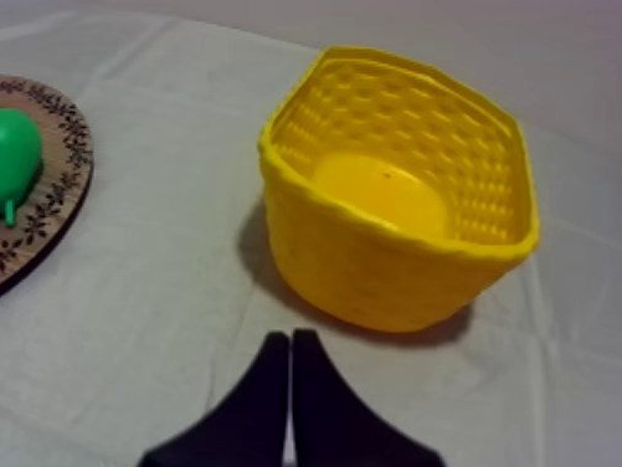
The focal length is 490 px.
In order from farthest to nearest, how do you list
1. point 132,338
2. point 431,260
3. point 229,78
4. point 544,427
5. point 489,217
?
point 229,78
point 489,217
point 544,427
point 132,338
point 431,260

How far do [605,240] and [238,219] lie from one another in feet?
1.368

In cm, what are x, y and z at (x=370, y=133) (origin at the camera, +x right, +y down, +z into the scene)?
(5.6, -9.4, 44.7)

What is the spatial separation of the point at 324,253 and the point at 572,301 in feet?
0.899

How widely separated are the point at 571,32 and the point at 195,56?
1.623 ft

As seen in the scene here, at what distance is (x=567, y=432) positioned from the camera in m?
0.302

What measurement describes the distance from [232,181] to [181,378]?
181 mm

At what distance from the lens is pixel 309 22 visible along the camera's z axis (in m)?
0.594

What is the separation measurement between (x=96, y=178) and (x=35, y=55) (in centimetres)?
24.2

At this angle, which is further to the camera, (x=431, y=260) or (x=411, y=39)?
(x=411, y=39)

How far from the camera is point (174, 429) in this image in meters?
0.247

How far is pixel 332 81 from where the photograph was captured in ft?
1.290

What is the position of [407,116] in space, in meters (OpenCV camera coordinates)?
(0.090, -0.109, 0.432)

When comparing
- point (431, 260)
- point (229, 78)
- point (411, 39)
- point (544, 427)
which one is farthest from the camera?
point (411, 39)

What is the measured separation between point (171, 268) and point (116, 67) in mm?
284

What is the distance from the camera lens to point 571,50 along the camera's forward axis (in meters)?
0.562

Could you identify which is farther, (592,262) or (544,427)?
(592,262)

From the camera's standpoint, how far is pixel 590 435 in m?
0.305

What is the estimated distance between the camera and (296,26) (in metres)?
0.598

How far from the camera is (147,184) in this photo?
1.215ft

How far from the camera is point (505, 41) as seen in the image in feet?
1.882

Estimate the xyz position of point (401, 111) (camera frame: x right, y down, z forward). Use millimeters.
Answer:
(83, -113, 430)
